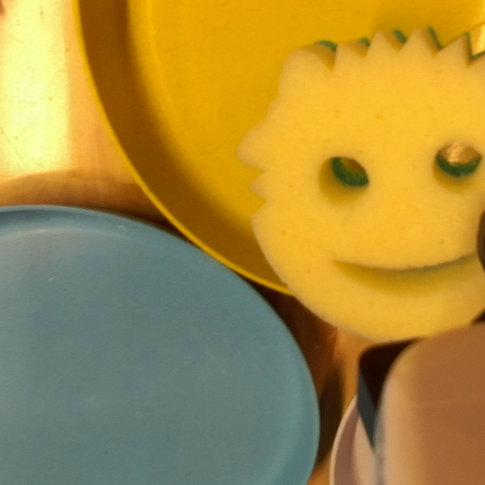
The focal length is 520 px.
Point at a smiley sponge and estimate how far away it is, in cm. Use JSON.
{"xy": [396, 128], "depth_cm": 14.8}
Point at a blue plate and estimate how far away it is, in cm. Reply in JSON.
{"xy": [75, 358], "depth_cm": 28.3}
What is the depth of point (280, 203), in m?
0.160
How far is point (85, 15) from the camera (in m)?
0.200
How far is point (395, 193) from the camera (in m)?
0.155
